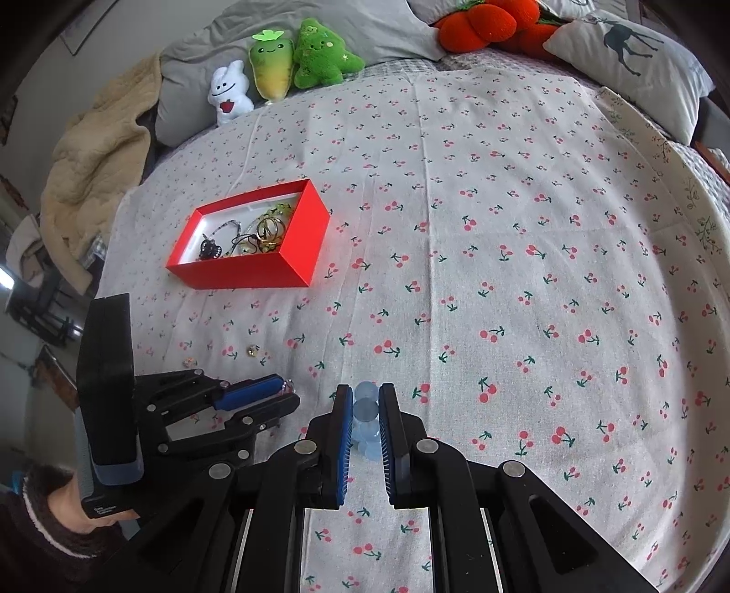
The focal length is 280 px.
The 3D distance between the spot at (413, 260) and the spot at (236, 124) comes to 51.1 centimetres.
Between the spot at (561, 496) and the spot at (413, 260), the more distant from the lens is the spot at (413, 260).
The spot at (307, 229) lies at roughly 25.0 centimetres from the camera.
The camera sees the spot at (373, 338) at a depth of 21.4 centimetres.
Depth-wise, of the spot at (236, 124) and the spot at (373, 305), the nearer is the spot at (373, 305).
